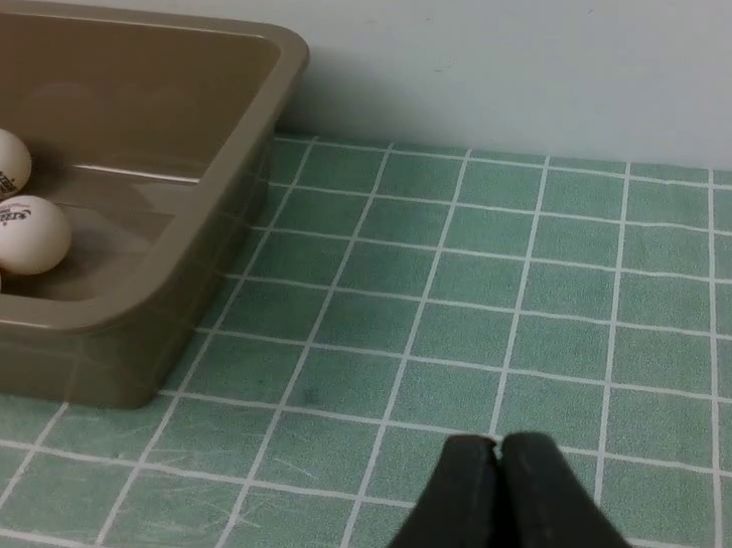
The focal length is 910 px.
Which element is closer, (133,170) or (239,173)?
(239,173)

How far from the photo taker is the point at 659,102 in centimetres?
50.4

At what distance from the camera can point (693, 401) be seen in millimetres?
399

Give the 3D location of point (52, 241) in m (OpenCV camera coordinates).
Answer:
(-0.156, -0.016, 0.481)

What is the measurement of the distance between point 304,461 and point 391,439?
38mm

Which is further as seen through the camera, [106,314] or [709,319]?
[709,319]

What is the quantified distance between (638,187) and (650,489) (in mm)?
206

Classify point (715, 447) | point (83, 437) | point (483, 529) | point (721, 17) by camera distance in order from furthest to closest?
point (721, 17) > point (83, 437) > point (715, 447) > point (483, 529)

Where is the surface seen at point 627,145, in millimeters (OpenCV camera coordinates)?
(155, -77, 527)

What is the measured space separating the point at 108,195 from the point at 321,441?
22.2cm

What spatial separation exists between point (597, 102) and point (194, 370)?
0.267 m

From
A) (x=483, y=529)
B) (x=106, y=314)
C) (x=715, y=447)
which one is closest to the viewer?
(x=483, y=529)

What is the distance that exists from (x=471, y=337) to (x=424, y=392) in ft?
0.135

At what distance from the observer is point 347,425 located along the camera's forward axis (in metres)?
0.406

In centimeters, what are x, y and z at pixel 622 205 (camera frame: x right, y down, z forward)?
(14.5, -3.9, 50.3)

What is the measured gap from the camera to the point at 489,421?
401mm

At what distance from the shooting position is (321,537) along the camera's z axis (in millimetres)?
367

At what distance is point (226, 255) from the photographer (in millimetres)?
471

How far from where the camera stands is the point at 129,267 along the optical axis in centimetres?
49.3

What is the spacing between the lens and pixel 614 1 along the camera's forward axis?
1.542 feet

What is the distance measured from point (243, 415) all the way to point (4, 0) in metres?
0.274

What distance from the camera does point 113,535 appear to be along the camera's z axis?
0.377 meters

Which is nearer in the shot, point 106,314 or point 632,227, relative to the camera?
point 106,314
